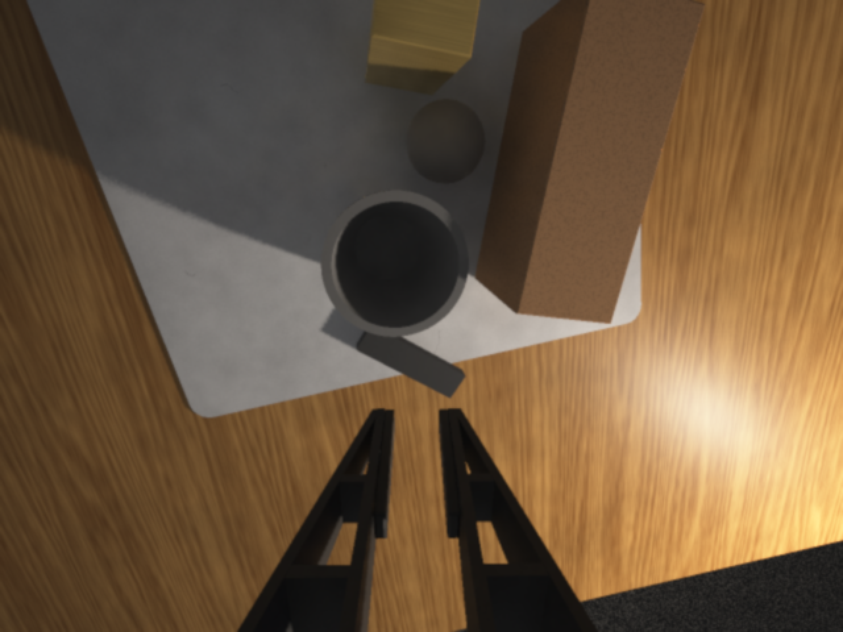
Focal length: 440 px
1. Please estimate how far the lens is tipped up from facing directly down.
20 degrees.
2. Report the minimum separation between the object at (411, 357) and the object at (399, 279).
2.1 centimeters.
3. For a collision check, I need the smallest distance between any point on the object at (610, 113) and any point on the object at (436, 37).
4.5 centimeters.
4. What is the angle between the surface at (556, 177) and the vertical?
89 degrees.
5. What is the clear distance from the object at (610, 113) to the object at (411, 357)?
5.8 centimeters.
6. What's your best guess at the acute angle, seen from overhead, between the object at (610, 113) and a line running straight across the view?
81 degrees.
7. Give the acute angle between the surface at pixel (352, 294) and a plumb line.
8 degrees.
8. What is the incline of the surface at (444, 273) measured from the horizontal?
82 degrees.
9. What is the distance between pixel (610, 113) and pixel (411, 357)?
17.4 centimeters.
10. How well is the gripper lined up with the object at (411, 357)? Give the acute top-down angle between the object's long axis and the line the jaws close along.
33 degrees.
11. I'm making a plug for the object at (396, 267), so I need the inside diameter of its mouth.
6.2 centimeters.
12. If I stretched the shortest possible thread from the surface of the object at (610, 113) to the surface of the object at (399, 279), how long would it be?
2.3 centimeters.
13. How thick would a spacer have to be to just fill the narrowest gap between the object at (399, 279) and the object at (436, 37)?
5.3 centimeters.
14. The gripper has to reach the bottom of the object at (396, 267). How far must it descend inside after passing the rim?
5.9 centimeters.
